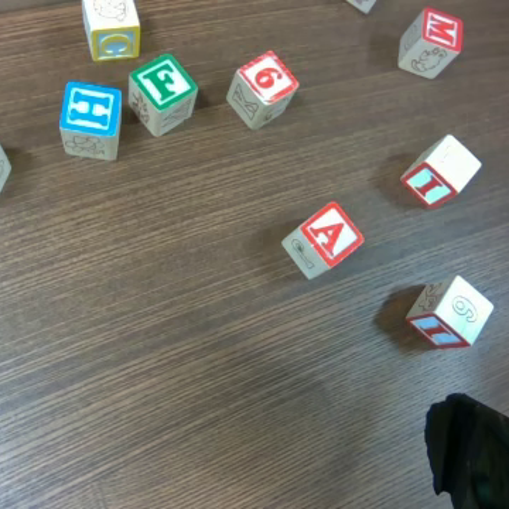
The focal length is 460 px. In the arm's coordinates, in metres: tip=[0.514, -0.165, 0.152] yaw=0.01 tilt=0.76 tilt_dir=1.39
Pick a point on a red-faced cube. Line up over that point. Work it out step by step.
Red-faced cube: at (263, 85)
Spot straight below the gripper: (164, 402)
Error right in the image ≈ 0.048 m
Error up in the image ≈ 0.180 m
Image right, in the arm's axes = (cos(yaw), sin(yaw)) = (cos(0.01), sin(0.01)) = (1.000, 0.010)
Image up, in the arm's axes = (-sin(yaw), cos(yaw)) = (-0.010, 1.000)
Move = error right × image right + error up × image up = 0.048 × (1.000, 0.010) + 0.180 × (-0.010, 1.000) = (0.046, 0.180) m
New position = tip + move = (0.514, -0.165) + (0.046, 0.180) = (0.560, 0.015) m
Length of the move = √(0.046² + 0.180²) = 0.186 m
Lined up to begin with (within 0.02 m)? 0.186 ≥ 0.02, so no
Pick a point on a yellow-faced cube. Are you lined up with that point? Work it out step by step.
Yellow-faced cube: at (109, 37)
Spot straight below the gripper: (164, 402)
Error right in the image ≈ -0.044 m
Error up in the image ≈ 0.205 m
Image right, in the arm's axes = (cos(yaw), sin(yaw)) = (cos(0.01), sin(0.01)) = (1.000, 0.010)
Image up, in the arm's axes = (-sin(yaw), cos(yaw)) = (-0.010, 1.000)
Move = error right × image right + error up × image up = -0.044 × (1.000, 0.010) + 0.205 × (-0.010, 1.000) = (-0.046, 0.205) m
New position = tip + move = (0.514, -0.165) + (-0.046, 0.205) = (0.468, 0.040) m
Length of the move = √((-0.046)² + 0.205²) = 0.210 m
Lined up (within 0.02 m)? 0.210 ≥ 0.02, so no
